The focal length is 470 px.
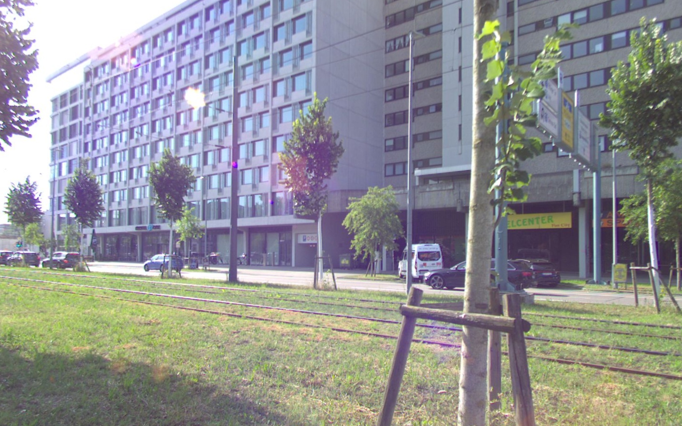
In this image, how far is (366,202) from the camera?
106 feet

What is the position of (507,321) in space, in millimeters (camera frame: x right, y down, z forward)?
(3278, 2107, 9585)

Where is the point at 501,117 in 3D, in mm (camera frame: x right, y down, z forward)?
(805, -467, 2491)

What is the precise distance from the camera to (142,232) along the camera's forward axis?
62.2 m

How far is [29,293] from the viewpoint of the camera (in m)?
14.2

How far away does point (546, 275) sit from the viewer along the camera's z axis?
19.5 metres

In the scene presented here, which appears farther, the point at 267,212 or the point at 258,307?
the point at 267,212

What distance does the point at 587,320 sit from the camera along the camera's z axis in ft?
32.2

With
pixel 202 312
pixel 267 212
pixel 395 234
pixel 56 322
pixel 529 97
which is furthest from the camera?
pixel 267 212

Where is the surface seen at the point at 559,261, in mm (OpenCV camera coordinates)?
(16543, 3610, 37198)

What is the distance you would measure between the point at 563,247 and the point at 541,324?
102ft

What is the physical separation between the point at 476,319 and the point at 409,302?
3.33 meters

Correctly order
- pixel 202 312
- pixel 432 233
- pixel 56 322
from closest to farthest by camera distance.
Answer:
1. pixel 56 322
2. pixel 202 312
3. pixel 432 233

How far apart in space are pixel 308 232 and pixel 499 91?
150 feet

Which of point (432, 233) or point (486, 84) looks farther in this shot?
point (432, 233)

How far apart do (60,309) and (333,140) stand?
10.4m

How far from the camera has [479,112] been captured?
252cm

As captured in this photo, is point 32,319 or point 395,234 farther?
point 395,234

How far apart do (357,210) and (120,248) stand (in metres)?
50.9

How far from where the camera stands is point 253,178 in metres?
50.1

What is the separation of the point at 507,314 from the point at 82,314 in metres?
9.24

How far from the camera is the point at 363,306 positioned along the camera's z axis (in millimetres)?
12040

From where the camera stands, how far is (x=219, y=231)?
56.0 m
